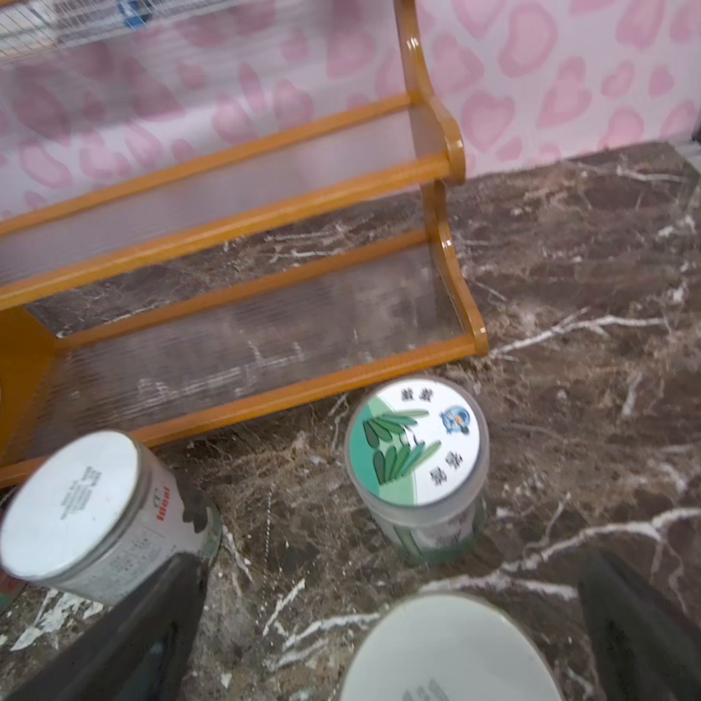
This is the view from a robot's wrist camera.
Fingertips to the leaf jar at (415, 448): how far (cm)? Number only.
13
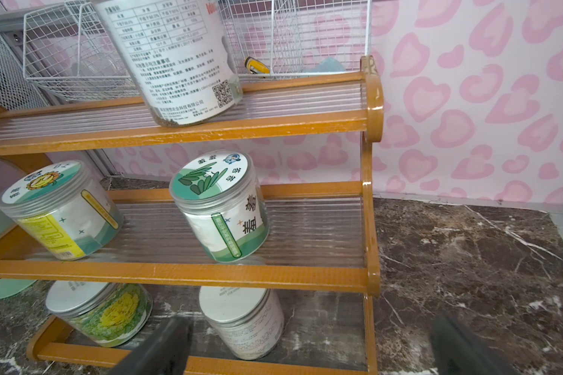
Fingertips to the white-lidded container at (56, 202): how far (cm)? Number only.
33
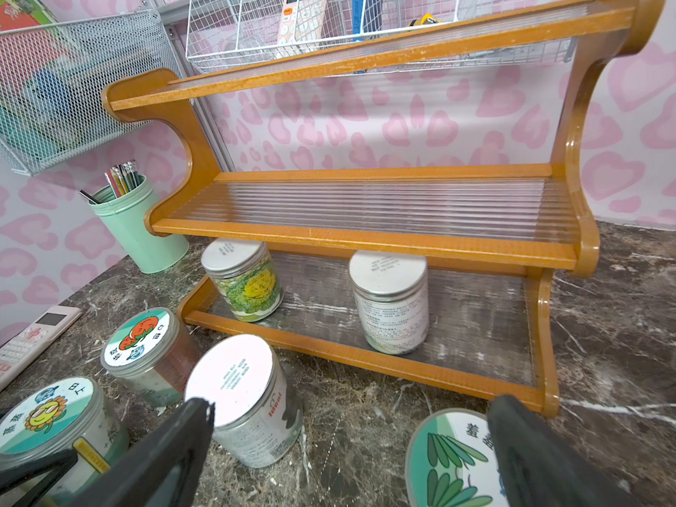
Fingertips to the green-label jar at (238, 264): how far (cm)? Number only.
31
